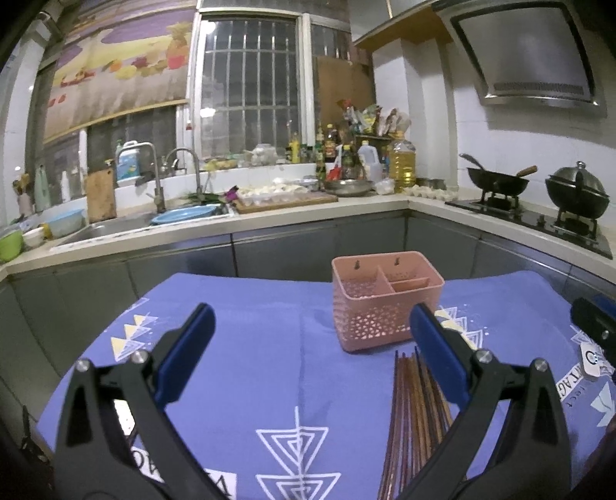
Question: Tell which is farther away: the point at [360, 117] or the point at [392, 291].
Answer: point at [360, 117]

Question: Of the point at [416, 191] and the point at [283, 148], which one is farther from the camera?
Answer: point at [283, 148]

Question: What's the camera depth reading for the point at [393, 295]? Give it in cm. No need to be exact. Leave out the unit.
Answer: 30

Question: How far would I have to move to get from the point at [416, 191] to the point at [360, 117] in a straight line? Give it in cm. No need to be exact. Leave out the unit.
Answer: 53

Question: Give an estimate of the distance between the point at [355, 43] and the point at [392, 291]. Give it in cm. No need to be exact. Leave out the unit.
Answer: 164

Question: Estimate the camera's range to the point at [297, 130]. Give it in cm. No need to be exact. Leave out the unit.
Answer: 144

